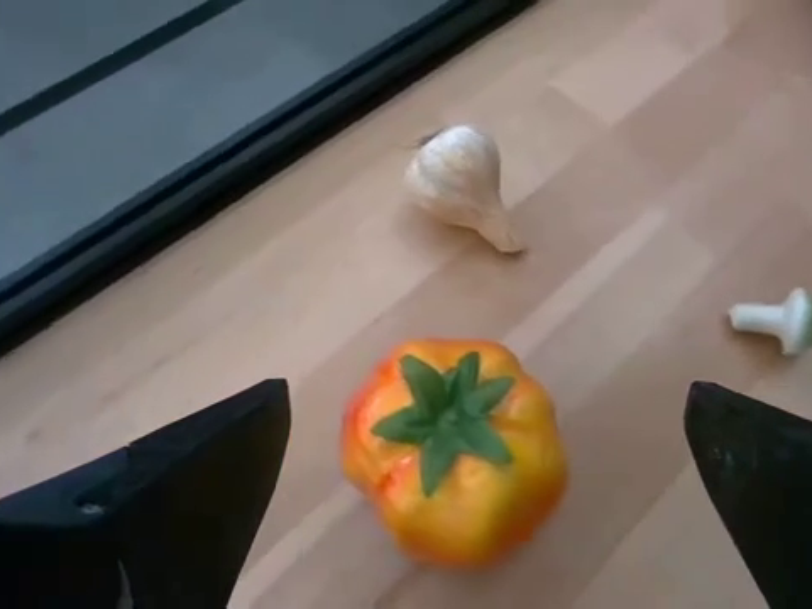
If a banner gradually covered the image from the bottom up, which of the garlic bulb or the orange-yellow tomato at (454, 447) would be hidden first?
the orange-yellow tomato

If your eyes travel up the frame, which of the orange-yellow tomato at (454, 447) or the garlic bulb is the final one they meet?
the garlic bulb

